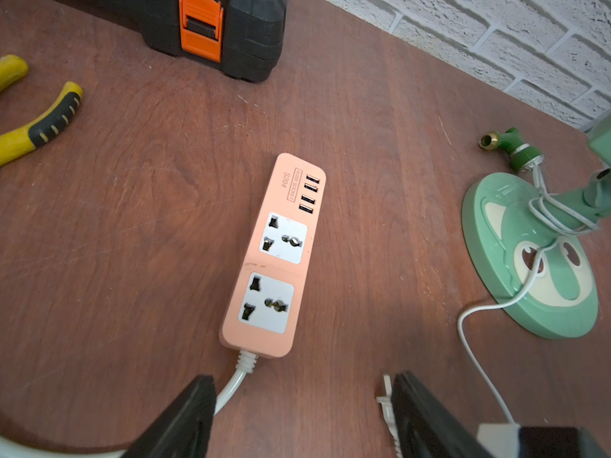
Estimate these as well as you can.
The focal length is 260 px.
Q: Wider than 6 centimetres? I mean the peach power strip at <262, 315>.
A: nope
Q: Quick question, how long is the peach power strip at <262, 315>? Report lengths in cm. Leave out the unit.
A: 15.2
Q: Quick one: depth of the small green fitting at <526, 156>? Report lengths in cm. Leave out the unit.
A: 39.5
